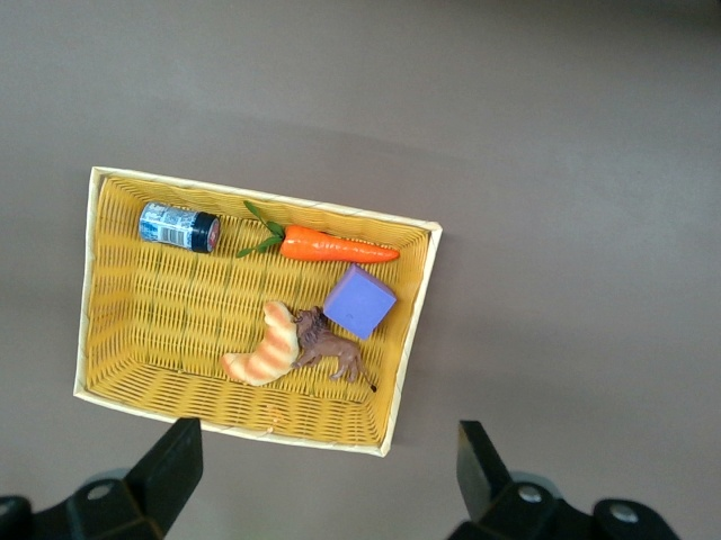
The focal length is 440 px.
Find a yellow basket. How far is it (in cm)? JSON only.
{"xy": [114, 339], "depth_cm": 55.0}
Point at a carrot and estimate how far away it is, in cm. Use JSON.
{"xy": [339, 246], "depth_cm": 53.0}
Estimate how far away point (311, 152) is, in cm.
53.9
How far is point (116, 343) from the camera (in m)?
0.553
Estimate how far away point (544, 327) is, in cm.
57.6
